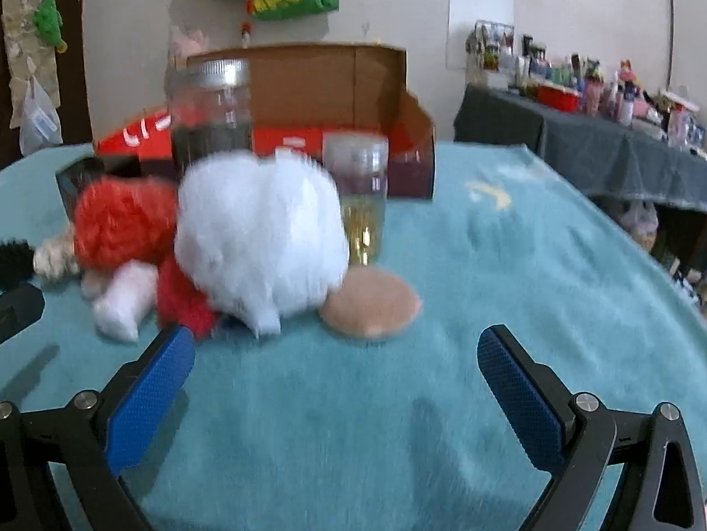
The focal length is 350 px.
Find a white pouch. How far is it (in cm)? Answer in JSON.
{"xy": [260, 238], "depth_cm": 13.2}
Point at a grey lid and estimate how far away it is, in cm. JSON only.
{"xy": [208, 74], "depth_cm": 17.6}
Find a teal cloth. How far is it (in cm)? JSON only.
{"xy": [310, 463], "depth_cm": 10.8}
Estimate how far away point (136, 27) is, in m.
1.217
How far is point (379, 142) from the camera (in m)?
0.203
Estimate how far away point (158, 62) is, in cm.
130.4
